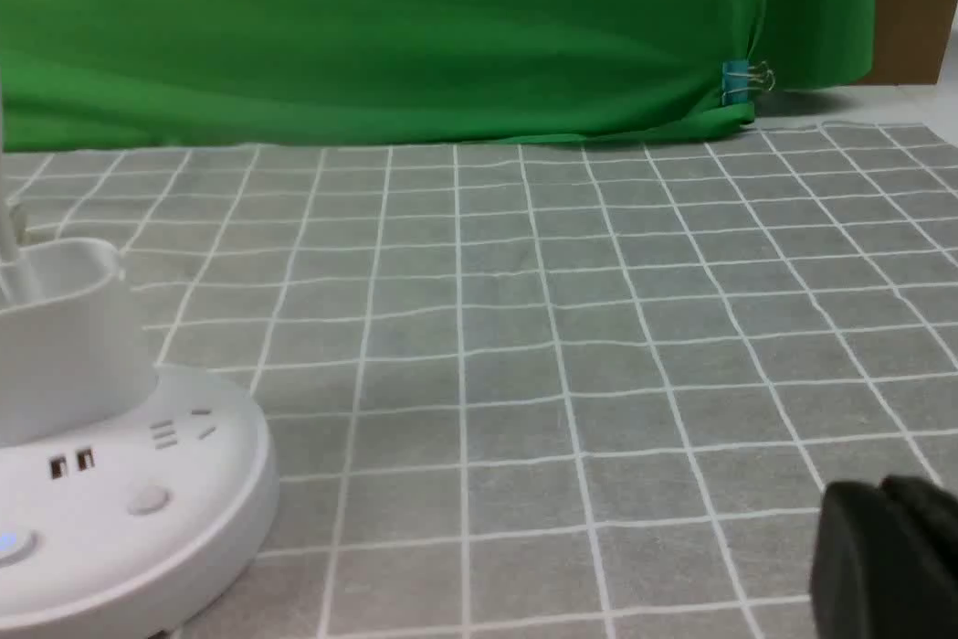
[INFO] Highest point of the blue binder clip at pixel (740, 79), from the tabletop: 5.4 cm.
